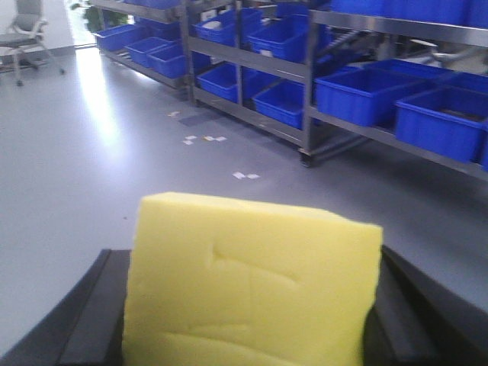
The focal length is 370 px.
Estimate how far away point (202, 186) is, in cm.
208.7
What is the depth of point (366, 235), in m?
0.089
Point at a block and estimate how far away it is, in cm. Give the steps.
Pixel: (252, 282)
Opposite edges: (128, 276), (374, 300)
Span in the image = √((374 - 128)² + (300 - 276)²) = 247 px
Physical span ≈ 5.9 cm
Distance = focal length × physical span / span in the image = 370 × 5.9 / 247 = 8.8 cm
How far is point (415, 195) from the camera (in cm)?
194.1
